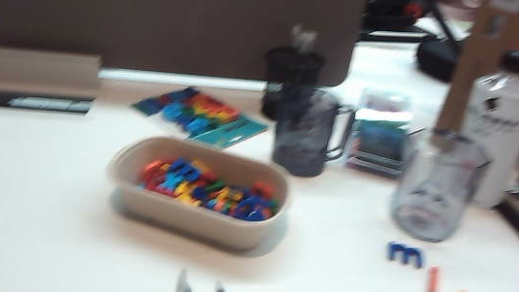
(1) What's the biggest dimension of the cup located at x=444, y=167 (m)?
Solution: around 0.121 metres
